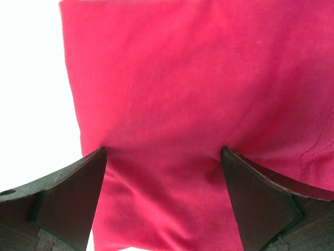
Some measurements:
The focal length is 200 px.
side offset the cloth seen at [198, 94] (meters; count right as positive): 0.024
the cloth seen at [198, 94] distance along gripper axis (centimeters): 2.3
